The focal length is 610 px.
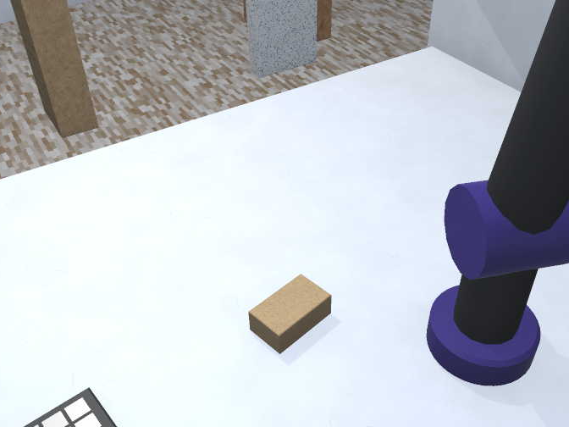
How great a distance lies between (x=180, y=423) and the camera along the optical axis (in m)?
0.513

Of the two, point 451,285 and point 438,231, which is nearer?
point 451,285

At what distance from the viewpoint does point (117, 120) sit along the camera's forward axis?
7.126ft

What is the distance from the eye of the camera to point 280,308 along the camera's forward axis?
0.572m

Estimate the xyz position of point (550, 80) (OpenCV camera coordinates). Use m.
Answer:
(0.156, -0.078, 0.351)

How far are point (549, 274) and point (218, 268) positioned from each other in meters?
0.353

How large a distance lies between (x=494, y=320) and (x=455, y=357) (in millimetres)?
48

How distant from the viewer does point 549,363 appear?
54.7cm

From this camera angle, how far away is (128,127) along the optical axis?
84.06 inches

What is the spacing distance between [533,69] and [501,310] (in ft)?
0.702

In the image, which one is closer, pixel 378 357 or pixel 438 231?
pixel 378 357

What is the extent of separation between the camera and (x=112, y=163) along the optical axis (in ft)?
2.673

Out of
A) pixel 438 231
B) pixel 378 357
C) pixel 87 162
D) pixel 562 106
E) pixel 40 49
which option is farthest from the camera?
pixel 40 49

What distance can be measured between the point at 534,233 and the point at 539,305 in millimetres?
198

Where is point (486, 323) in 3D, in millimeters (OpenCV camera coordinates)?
(171, 93, 508)

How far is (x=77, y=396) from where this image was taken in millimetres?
521

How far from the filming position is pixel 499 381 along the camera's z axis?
0.522 metres

